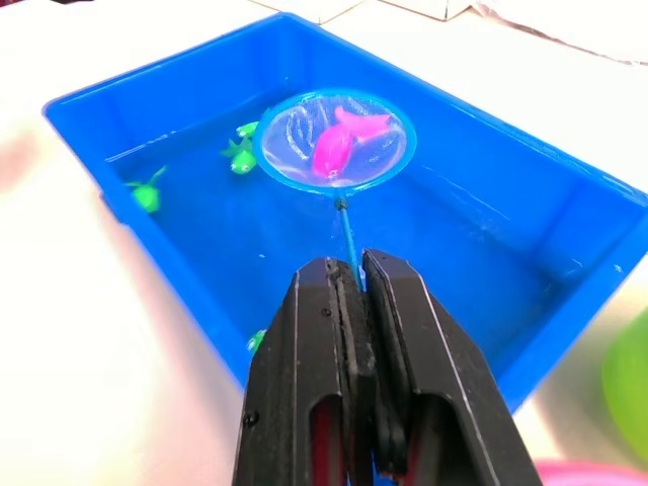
| straight-line distance the spot at (x=144, y=214) to the pink toy fish at (x=338, y=144) | 10.1 centimeters |
| the spot at (x=90, y=342) vs the spot at (x=144, y=214) depth delta | 4.4 centimeters |
| the pink toy fish at (x=338, y=144) depth estimate | 18.2 centimeters |
| the spot at (x=393, y=139) depth estimate | 18.1 centimeters |
| the spot at (x=170, y=434) or the spot at (x=61, y=336) nearer camera | The spot at (x=170, y=434) |
| camera depth of the spot at (x=558, y=249) | 22.3 centimeters |
